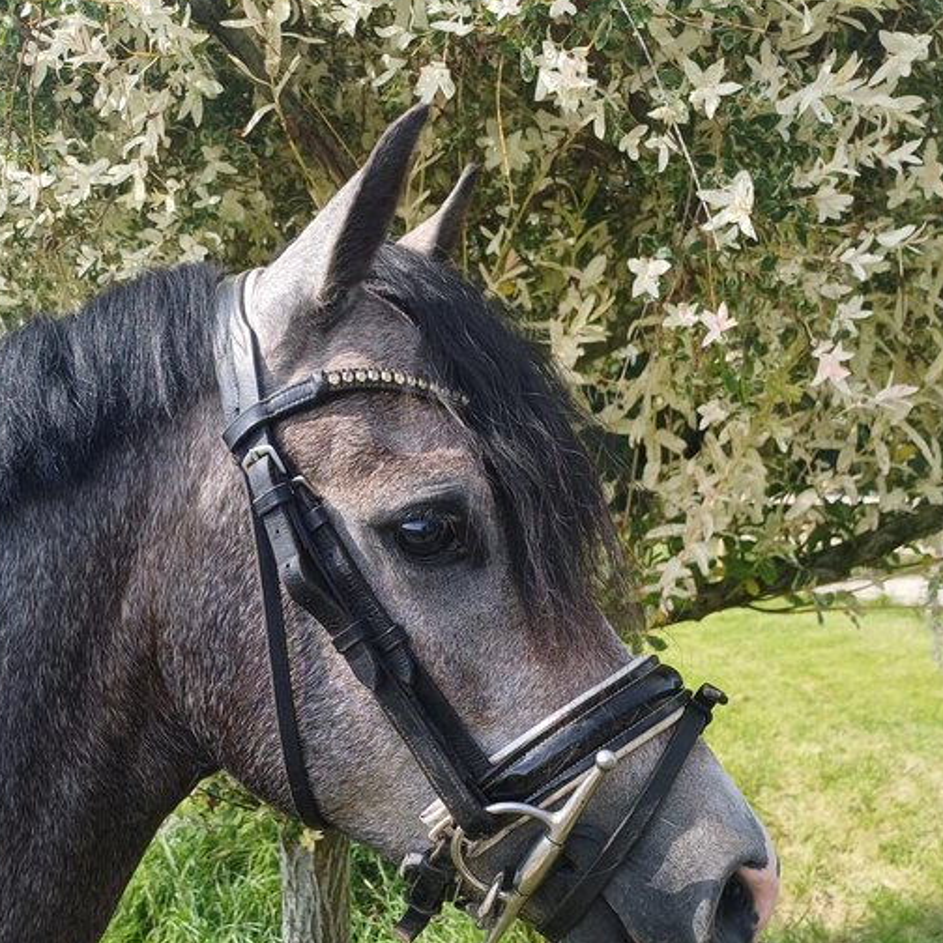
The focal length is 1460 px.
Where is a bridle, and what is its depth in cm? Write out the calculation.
Pixel: (412, 695)
Opposite edges: (216, 317), (594, 897)
Size in pixels = √((594 - 216)² + (897 - 317)²) = 692 px
Physical size ≈ 57.4 cm
Depth = focal length × physical size / size in pixels = 1460 × 57.4 / 692 = 121.1 cm
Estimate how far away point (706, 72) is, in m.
1.615
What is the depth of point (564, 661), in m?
1.244
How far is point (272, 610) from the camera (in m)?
1.238
